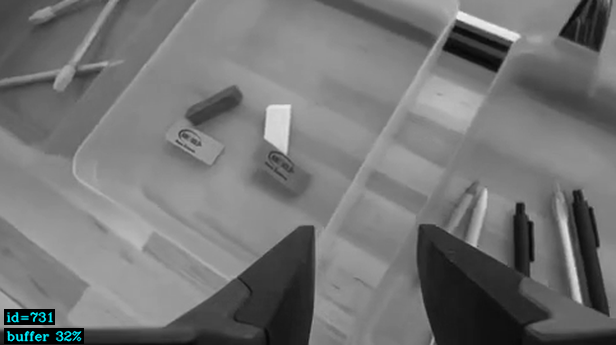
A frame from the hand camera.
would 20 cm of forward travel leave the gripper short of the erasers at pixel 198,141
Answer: yes
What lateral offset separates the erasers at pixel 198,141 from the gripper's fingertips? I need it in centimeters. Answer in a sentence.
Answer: In the left-right direction, the erasers at pixel 198,141 is displaced from the claw by 12.5 cm to the left.
